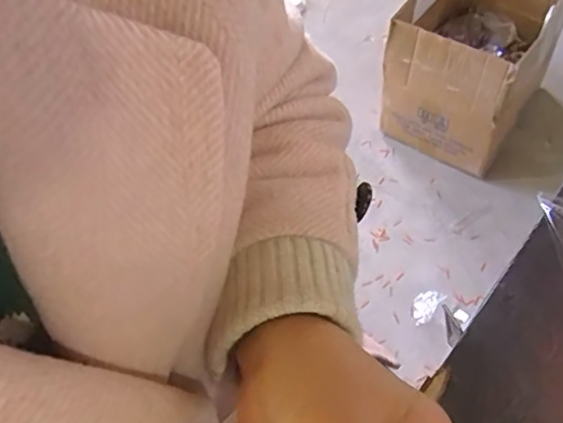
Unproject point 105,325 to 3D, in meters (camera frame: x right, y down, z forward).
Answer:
(-0.066, 0.045, 0.239)

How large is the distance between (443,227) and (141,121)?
3.471 ft

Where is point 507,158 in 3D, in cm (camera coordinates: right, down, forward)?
(57.3, -13.5, 140.8)

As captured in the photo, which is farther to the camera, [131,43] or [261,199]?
[261,199]

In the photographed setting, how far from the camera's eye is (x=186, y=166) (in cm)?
24.3

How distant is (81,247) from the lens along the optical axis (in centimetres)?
21.7

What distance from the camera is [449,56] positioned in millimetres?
1106

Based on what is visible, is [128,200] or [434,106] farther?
[434,106]

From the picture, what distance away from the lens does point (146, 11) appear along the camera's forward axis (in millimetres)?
232

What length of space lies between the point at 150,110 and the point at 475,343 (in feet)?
0.729

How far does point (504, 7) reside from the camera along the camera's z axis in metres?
1.311

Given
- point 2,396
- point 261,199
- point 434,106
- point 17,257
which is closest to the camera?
point 2,396

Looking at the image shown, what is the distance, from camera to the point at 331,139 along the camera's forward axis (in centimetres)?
35.4

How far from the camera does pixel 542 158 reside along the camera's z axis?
52.87 inches

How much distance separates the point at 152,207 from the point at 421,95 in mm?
1035

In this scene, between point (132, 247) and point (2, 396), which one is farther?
point (132, 247)

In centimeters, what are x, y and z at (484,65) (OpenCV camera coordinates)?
(38.7, -27.7, 107.2)

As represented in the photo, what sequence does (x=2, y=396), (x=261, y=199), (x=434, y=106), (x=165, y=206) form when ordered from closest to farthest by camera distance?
(x=2, y=396) → (x=165, y=206) → (x=261, y=199) → (x=434, y=106)

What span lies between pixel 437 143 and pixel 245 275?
1.062m

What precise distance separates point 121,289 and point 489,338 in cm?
21.2

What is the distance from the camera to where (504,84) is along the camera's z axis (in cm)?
106.0

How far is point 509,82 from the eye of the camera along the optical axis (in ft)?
3.438

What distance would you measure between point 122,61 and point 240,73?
4.9cm
